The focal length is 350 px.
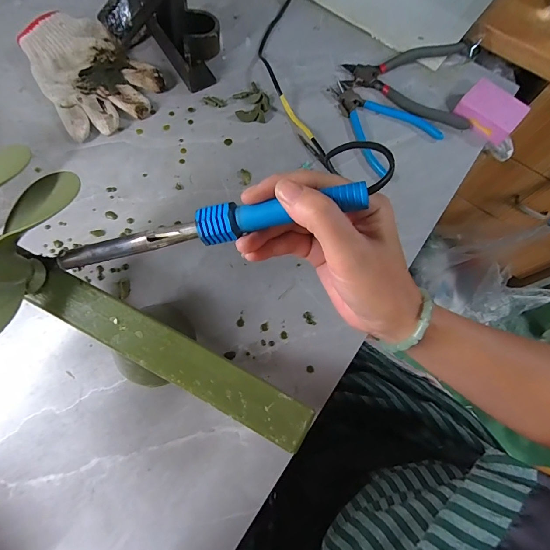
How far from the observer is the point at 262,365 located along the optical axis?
348 mm

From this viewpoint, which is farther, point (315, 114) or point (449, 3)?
point (449, 3)

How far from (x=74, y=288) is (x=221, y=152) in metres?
0.242

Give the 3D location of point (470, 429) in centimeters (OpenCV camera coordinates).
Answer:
(23.8, 18.8, 42.5)

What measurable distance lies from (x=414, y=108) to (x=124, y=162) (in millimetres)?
374

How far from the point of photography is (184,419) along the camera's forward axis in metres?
0.328

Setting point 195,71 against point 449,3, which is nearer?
point 195,71

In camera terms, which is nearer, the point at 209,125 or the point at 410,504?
the point at 410,504

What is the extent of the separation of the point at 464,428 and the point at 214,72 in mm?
557

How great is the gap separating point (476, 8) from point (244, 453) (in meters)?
0.686

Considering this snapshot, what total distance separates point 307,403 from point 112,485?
188mm

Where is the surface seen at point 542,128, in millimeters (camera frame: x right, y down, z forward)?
(463, -253, 603)

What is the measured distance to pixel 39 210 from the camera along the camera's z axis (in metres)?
0.246

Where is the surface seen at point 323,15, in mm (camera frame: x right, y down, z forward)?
(72, -385, 519)

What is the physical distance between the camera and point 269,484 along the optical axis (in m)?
0.316

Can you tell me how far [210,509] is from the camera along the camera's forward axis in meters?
0.307

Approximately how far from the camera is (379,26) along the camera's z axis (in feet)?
1.691

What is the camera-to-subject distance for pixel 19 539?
0.294m

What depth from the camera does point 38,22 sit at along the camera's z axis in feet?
1.447

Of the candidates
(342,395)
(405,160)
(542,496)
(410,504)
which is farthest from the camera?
(342,395)

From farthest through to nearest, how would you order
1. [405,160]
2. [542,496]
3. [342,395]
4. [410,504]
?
1. [342,395]
2. [405,160]
3. [410,504]
4. [542,496]

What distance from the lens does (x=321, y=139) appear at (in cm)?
44.3

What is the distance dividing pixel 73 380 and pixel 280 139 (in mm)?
354
